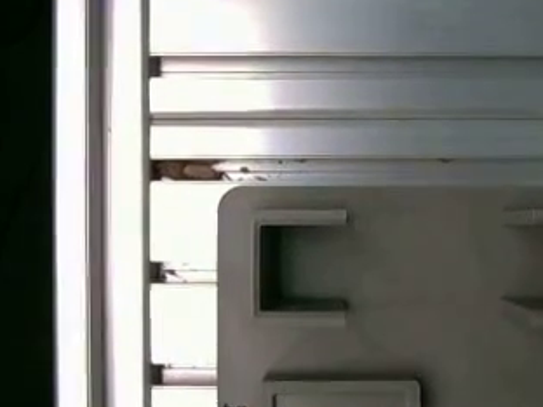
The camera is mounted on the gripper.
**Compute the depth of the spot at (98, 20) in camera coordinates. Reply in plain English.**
278 millimetres from the camera.

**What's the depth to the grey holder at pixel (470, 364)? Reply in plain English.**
Its depth is about 256 millimetres.

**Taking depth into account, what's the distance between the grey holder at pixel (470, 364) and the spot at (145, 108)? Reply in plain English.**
Around 159 millimetres.

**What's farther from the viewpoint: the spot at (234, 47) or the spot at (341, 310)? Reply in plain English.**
The more distant is the spot at (234, 47).

